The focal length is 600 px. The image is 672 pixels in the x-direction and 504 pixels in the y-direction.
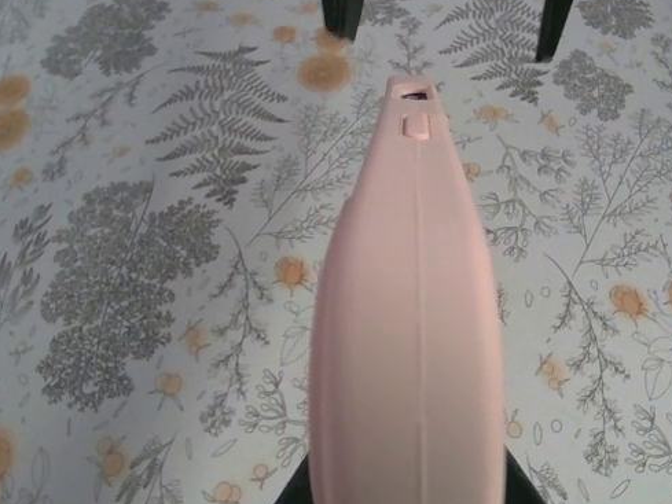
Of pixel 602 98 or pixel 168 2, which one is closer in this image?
pixel 602 98

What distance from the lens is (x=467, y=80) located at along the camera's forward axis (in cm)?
44.2

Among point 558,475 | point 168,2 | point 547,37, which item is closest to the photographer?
point 547,37

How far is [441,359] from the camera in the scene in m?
0.062

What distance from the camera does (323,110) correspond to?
1.433 ft

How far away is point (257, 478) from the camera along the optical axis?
1.027 ft

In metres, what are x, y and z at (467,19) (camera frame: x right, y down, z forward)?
(0.110, -0.193, 0.477)

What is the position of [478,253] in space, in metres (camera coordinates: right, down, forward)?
(0.017, 0.000, 0.069)

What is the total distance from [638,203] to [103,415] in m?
0.347

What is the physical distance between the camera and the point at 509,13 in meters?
0.477

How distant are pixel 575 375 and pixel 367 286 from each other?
0.295 meters

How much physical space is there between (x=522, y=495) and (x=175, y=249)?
344mm

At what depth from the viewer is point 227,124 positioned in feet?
1.437

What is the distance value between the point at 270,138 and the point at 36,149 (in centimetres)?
16.6

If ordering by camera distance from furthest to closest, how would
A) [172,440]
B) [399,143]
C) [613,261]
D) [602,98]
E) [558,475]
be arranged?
[602,98] → [613,261] → [172,440] → [558,475] → [399,143]

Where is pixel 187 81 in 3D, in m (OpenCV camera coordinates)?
(-0.113, -0.131, 0.463)

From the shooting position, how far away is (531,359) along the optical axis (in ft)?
1.082

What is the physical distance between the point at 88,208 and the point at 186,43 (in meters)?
0.165

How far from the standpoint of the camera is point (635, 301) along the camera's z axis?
340mm

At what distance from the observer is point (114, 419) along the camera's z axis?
336mm

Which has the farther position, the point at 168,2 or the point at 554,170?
the point at 168,2

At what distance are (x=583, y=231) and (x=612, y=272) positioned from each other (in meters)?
0.032
